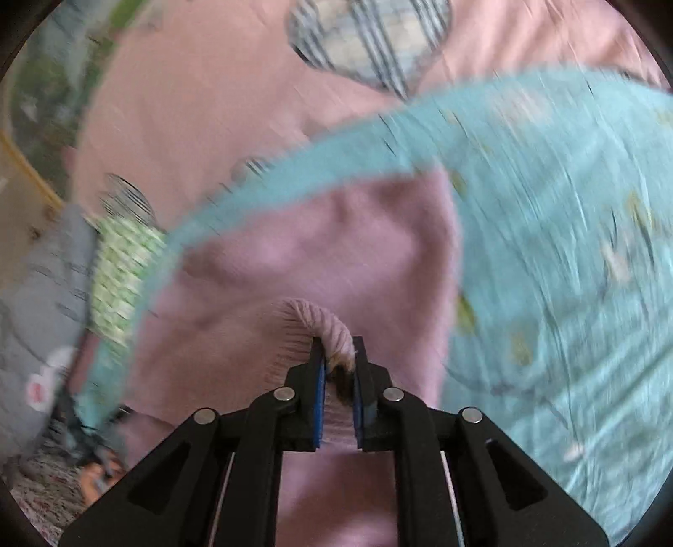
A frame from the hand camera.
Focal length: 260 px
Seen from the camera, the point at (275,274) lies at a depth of 0.217 m.
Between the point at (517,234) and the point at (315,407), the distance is 0.152 m.
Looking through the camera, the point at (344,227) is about 0.198 m away.
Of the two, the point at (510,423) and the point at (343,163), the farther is the point at (343,163).
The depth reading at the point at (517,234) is 0.133 m.
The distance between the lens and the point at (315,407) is 0.070 m.
